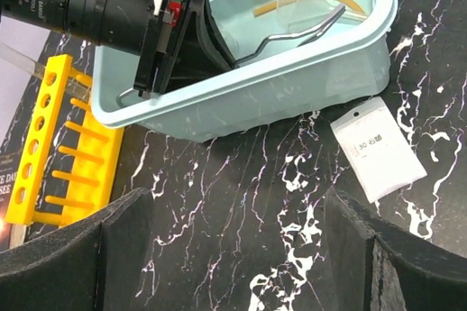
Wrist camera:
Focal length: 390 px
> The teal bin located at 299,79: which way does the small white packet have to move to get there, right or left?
left
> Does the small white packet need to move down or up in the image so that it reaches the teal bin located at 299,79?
up
